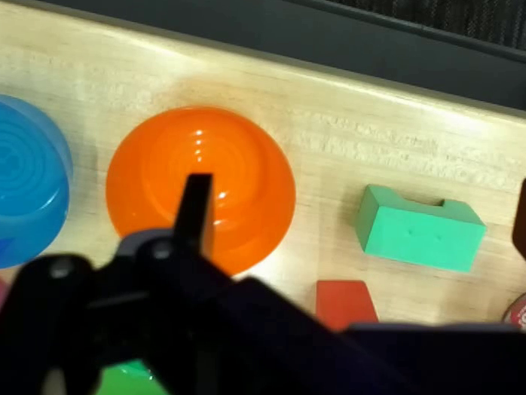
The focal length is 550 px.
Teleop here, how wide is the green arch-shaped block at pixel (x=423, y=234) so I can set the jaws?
~4.2 centimeters

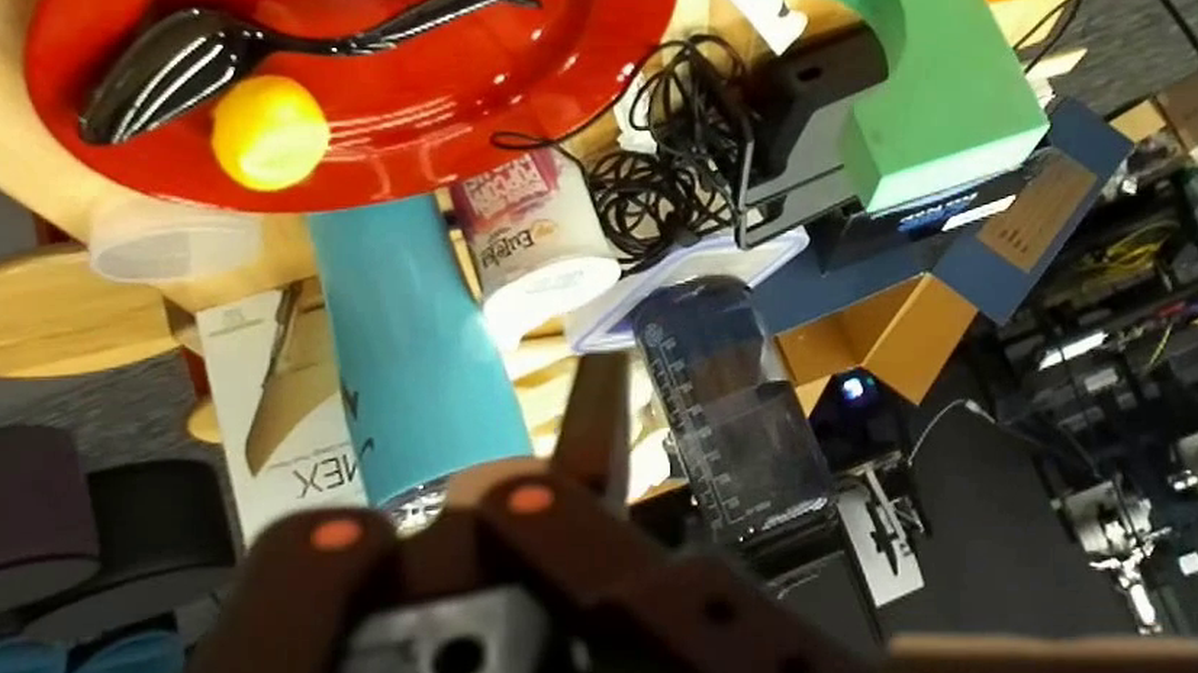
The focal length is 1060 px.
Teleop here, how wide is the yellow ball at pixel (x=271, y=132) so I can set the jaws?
~4.7 centimeters

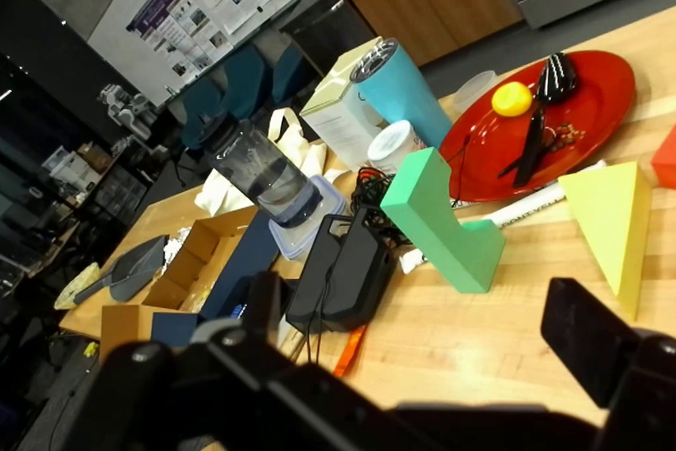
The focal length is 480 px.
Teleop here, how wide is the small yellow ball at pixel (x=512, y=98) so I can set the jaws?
~5.5 centimeters

